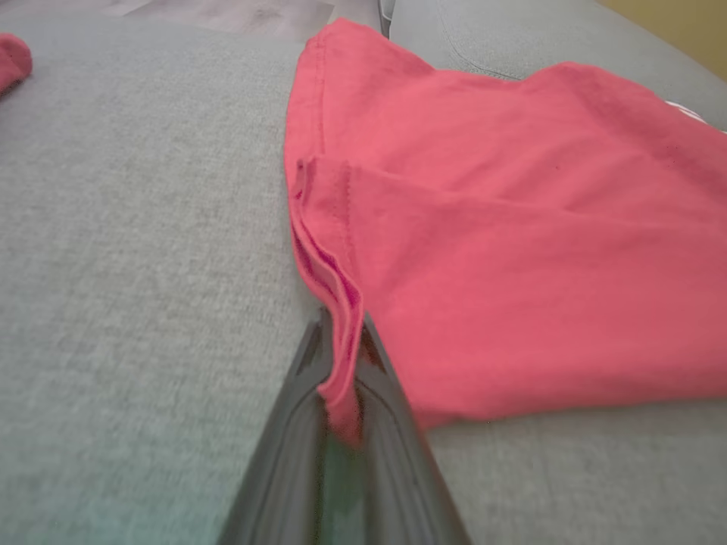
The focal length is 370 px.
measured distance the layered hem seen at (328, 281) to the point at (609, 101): 23.5 cm
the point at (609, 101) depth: 23.7 cm
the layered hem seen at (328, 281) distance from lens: 10.3 cm
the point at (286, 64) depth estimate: 23.4 cm
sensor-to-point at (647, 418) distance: 10.5 cm
